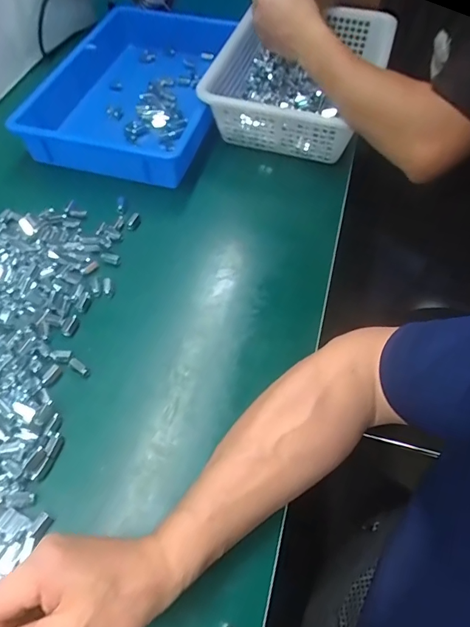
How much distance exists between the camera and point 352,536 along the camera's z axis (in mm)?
425

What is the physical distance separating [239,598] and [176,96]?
67.3 centimetres

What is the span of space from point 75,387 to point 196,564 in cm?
21.0

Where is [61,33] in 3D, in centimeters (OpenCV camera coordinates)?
(-29.1, -46.8, 72.5)

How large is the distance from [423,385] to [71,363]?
33.0 centimetres

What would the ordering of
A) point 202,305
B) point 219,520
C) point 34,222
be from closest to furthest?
point 219,520 → point 202,305 → point 34,222

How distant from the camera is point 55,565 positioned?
270 mm

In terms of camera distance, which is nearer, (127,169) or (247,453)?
(247,453)

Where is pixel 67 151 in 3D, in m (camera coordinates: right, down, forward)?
(-0.225, -0.218, 0.583)

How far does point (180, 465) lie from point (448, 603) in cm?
22.6

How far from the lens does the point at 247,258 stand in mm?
535

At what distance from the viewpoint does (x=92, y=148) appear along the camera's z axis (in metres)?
0.56

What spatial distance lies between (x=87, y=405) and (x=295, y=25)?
1.724 ft

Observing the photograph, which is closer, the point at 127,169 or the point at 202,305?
the point at 202,305

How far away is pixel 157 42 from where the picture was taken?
75.3 cm

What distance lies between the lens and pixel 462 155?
1.607ft

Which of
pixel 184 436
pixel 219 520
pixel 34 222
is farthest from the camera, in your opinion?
pixel 34 222

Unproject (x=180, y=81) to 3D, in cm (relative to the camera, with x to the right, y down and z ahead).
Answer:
(-9.0, -38.0, 71.1)

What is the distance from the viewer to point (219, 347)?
0.46 m

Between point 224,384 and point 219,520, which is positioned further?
point 224,384

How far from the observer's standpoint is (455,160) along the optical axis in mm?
496

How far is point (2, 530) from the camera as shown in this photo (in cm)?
35.3

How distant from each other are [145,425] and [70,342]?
0.12 meters
